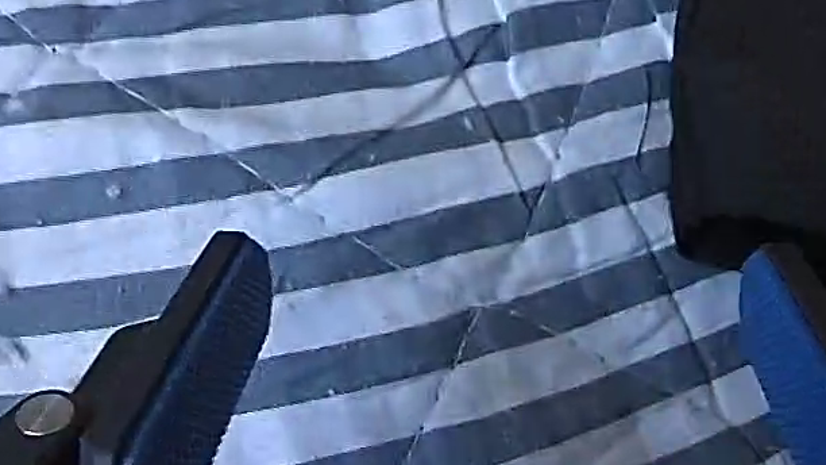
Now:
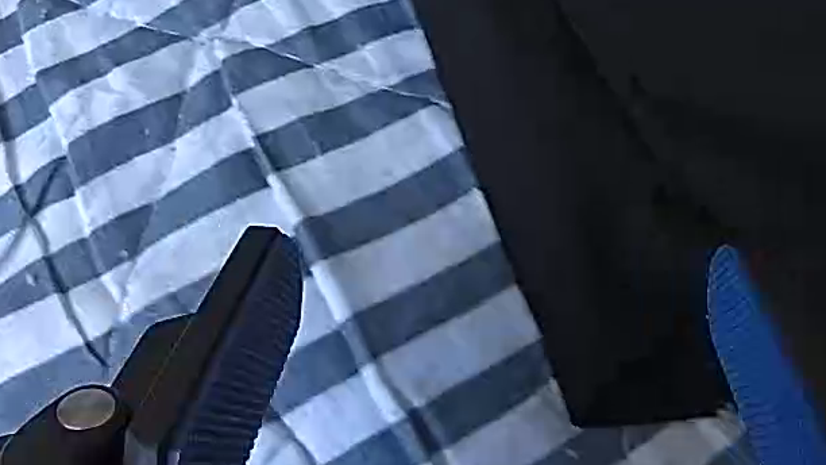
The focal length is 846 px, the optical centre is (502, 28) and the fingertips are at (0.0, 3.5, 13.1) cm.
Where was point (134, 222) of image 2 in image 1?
[566, 96]
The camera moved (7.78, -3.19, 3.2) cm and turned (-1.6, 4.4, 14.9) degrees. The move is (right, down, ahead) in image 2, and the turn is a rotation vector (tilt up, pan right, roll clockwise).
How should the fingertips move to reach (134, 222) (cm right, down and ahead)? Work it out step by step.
Match in image 1: (566, 96)
Lens distortion: too large to triangulate
Depth by eye ≈ 15.8 cm
Right of the camera ≈ -7.5 cm
Down from the camera ≈ 4.0 cm
Offset = (right, down, depth) - fingertips = (-7.5, 4.0, 15.8) - (0.0, 3.5, 13.1) = (-7.5, 0.5, 2.7) cm
Between the fingers? no
